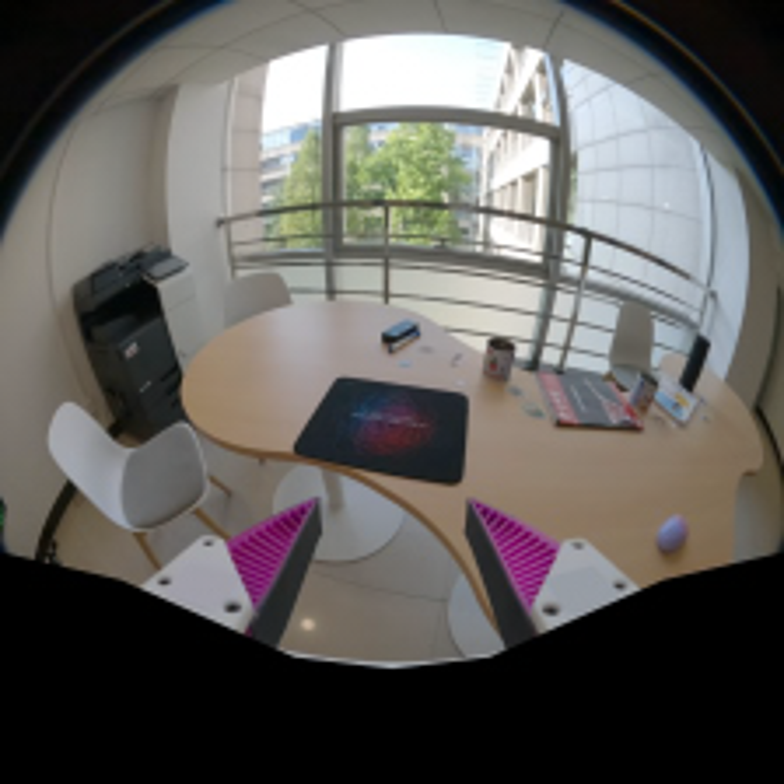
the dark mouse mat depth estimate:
22.5 inches
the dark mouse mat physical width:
11.6 inches
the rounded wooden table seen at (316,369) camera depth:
29.4 inches
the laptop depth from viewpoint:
25.8 inches
